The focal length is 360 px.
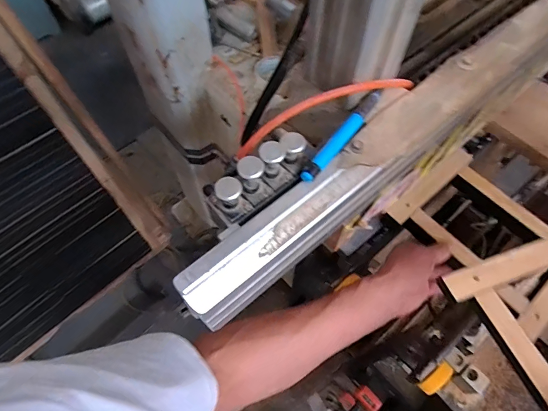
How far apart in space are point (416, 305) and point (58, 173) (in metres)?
0.518

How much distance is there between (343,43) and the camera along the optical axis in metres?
0.277

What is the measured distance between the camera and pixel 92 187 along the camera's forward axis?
58.1 cm

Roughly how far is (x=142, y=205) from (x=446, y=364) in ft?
1.870

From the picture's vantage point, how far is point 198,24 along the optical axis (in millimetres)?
733

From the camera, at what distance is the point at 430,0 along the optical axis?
0.709 m

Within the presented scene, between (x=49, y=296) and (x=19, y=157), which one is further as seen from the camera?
(x=49, y=296)

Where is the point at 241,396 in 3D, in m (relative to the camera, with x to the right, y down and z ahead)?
(-0.034, 0.196, 0.371)

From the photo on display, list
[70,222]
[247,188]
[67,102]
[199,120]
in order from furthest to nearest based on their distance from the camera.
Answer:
[199,120]
[70,222]
[67,102]
[247,188]

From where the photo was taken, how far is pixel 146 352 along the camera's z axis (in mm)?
329

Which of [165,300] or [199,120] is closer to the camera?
[199,120]

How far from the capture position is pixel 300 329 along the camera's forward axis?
399 mm

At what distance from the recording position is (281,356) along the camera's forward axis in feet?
1.263

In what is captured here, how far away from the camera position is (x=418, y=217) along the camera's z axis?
0.514 meters

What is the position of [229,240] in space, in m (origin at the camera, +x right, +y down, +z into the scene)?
(-0.032, 0.025, 0.258)

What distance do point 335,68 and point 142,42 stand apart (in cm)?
61.6

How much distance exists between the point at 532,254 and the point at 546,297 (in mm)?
125

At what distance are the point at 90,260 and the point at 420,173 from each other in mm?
626

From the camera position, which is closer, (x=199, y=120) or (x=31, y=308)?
(x=31, y=308)

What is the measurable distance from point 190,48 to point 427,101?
584 mm

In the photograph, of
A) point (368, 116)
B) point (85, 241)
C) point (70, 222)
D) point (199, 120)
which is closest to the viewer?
point (368, 116)

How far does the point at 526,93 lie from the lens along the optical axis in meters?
0.606

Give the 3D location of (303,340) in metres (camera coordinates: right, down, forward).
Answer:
(0.032, 0.147, 0.395)
